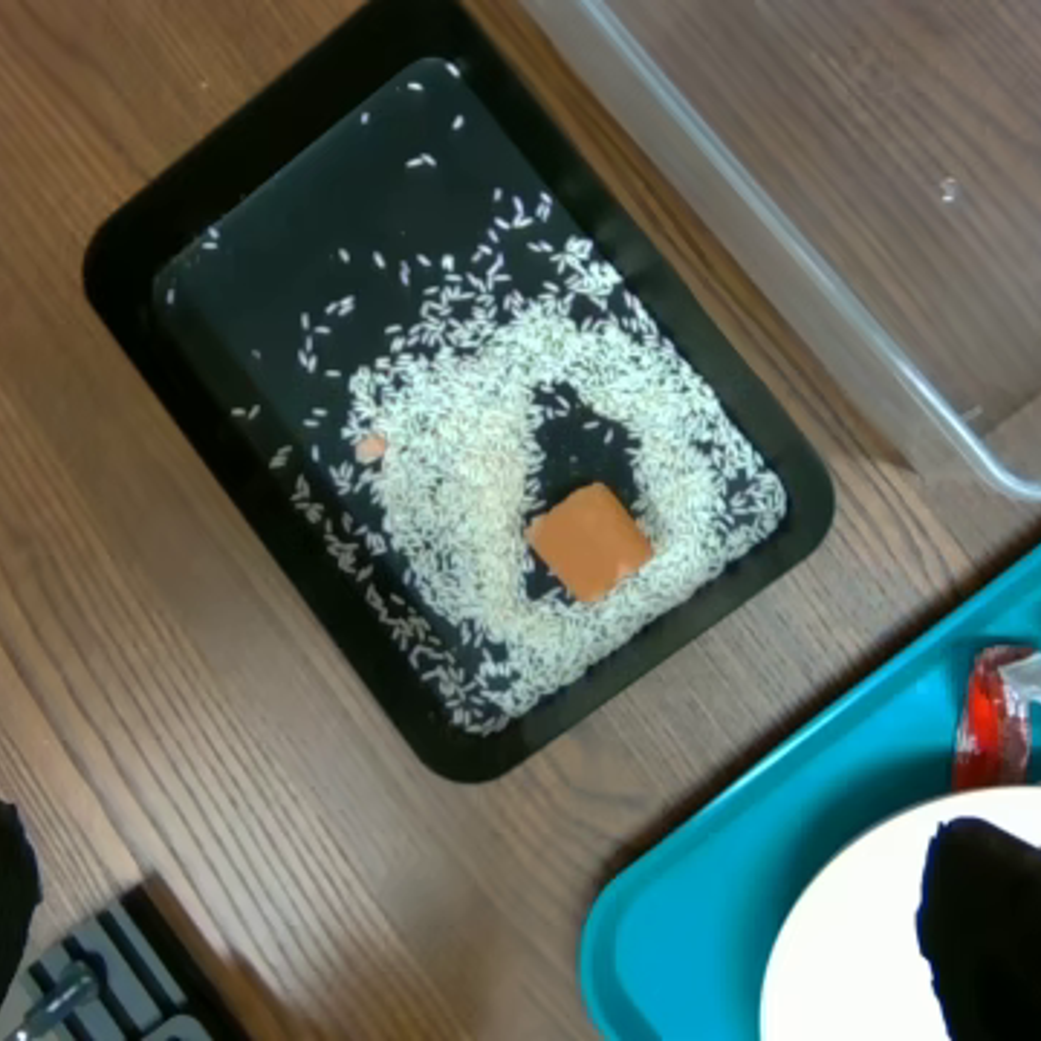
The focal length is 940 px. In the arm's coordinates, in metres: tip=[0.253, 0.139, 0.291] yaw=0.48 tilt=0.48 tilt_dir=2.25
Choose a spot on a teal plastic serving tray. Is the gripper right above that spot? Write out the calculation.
Teal plastic serving tray: pixel (686, 920)
Where the gripper would land: (548, 614)
Offset right in the picture ≈ 0.058 m
Offset up in the picture ≈ -0.125 m
Picture right, in the arm's axes = (cos(yaw), sin(yaw)) = (cos(0.48), sin(0.48)) = (0.887, 0.462)
Picture up, in the arm's axes = (-sin(yaw), cos(yaw)) = (-0.462, 0.887)
Move = offset right · picture right + offset up · picture up = 0.058 · (0.887, 0.462) + (-0.125) · (-0.462, 0.887) = (0.109, -0.084) m
Goal = tip + move = (0.253, 0.139) + (0.109, -0.084) = (0.362, 0.055) m
Distance to move = √(0.109² + (-0.084)²) = 0.138 m
Lined up (within 0.02 m)? 0.138 ≥ 0.02, so no
